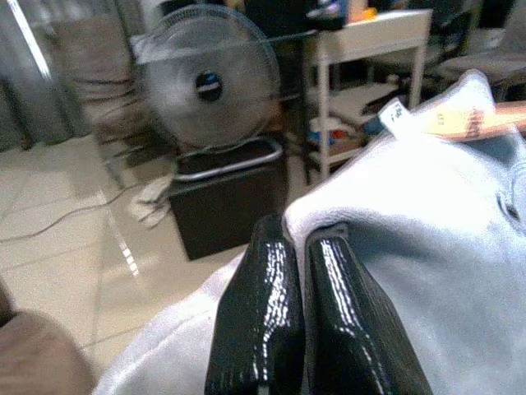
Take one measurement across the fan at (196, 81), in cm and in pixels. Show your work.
Real size ≈ 41.3 cm
Edges: (150, 101), (272, 50)
Size in pixels = √((272 - 150)² + (101 - 50)²) = 132 px
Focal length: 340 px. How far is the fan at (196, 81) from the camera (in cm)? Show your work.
Distance = focal length · real size / size in pixels = 340 · 41.3 / 132 = 106.4 cm
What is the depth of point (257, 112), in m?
1.103
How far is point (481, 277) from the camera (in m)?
0.097
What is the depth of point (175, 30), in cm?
98.4
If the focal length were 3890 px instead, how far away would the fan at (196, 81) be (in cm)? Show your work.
Distance = focal length · real size / size in pixels = 3890 · 41.3 / 132 = 1217.1 cm
